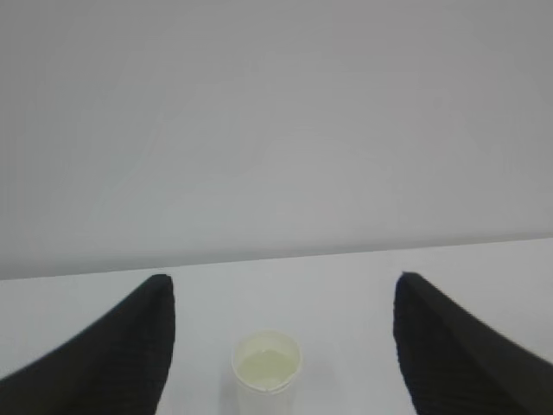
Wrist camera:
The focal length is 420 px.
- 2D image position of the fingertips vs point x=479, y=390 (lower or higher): higher
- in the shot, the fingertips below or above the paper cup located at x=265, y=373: above
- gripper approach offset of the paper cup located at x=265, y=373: 0.223 metres
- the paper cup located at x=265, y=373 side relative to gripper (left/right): left
